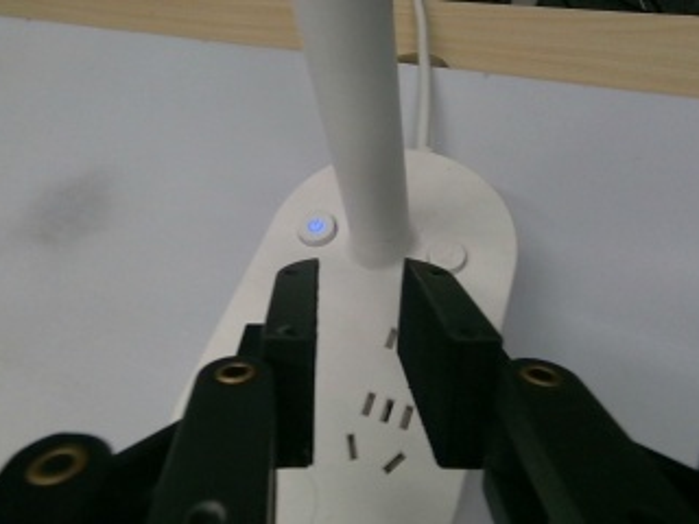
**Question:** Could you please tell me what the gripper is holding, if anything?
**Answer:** Nothing; its jaws are open.

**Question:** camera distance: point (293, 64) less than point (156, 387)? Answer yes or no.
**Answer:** No.

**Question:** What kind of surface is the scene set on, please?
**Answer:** It is a plain, pale surface with a light wooden strip along its far side.

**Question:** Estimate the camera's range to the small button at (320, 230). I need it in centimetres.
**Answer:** 18.7 centimetres.

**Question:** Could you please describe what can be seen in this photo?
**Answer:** A black two-fingered gripper reaches in from the bottom of the view over a white device with a rounded base, an upright post and a cord at the back. The base has a button with a glowing blue power symbol, another round white button and several dark slots. Behind it, a strip of light wood runs along the top of the view.

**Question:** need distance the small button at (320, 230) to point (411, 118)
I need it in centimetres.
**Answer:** 10.0 centimetres.

